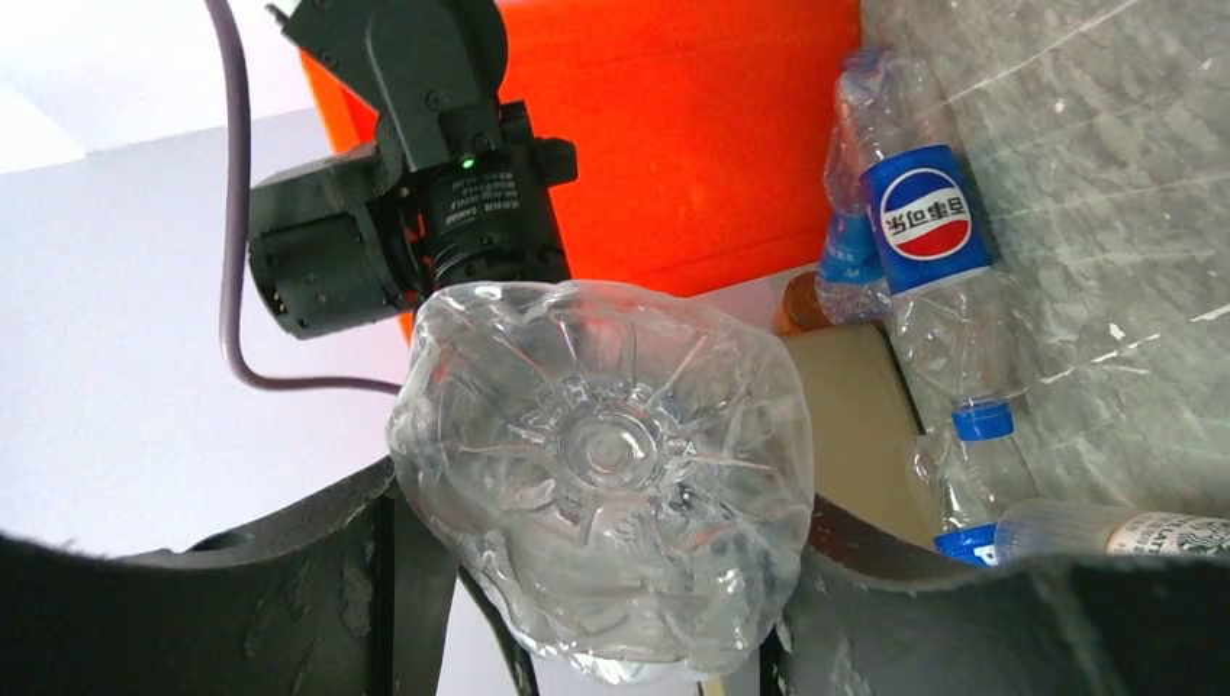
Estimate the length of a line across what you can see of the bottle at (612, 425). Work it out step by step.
True size ≈ 5.5 cm
Opposite edges: (554, 655), (647, 290)
Size in the image = √((647 - 554)² + (655 - 290)²) = 377 px
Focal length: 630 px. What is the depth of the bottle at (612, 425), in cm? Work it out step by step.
Depth = focal length · true size / size in the image = 630 · 5.5 / 377 = 9.2 cm
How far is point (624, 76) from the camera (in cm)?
43.4
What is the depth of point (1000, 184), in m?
0.349
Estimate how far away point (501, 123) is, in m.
0.242
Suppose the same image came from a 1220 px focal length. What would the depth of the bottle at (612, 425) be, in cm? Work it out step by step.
Depth = focal length · true size / size in the image = 1220 · 5.5 / 377 = 17.8 cm
